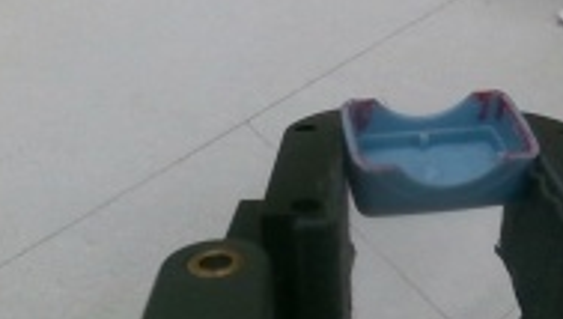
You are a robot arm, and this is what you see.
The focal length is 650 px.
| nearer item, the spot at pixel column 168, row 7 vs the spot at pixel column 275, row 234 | the spot at pixel column 275, row 234 |
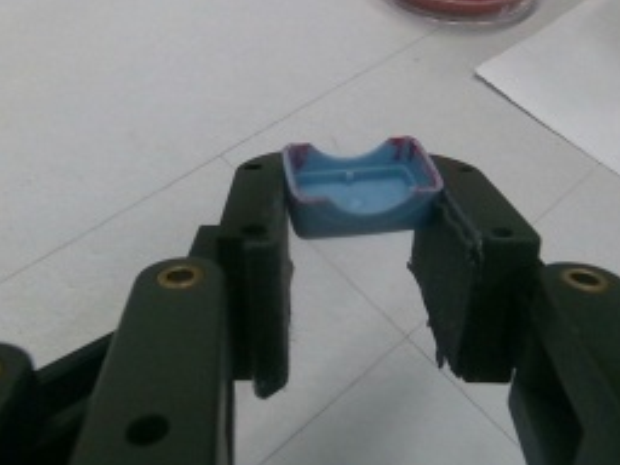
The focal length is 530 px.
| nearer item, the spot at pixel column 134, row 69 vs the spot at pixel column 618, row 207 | the spot at pixel column 618, row 207 |
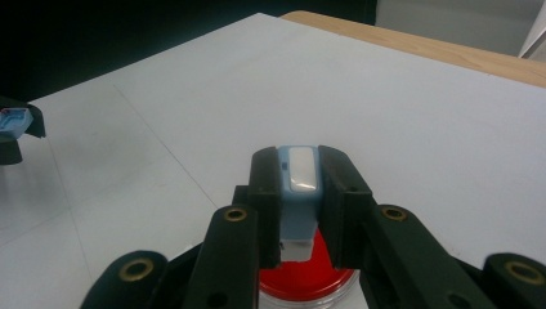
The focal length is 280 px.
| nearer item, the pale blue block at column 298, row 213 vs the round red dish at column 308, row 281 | the pale blue block |
